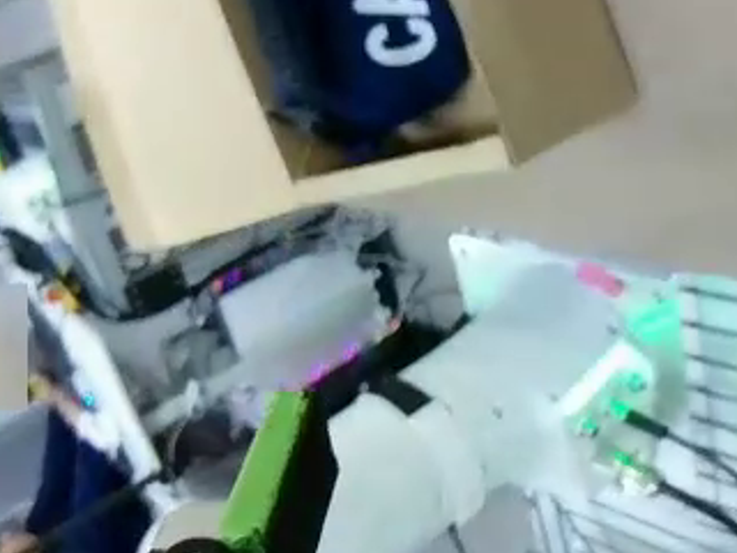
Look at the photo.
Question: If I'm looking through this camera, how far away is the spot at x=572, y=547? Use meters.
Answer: 0.848

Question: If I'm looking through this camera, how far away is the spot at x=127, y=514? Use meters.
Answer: 2.362

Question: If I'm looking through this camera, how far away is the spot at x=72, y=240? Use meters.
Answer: 1.888

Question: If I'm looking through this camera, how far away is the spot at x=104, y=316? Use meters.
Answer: 2.077

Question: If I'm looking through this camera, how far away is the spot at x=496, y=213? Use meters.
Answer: 0.483

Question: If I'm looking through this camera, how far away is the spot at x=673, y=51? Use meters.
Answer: 0.339

